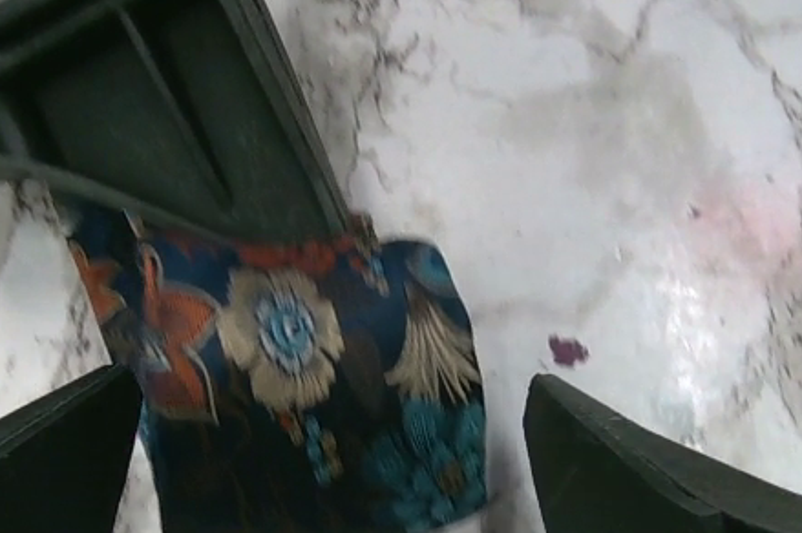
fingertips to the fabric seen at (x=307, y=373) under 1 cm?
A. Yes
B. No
B
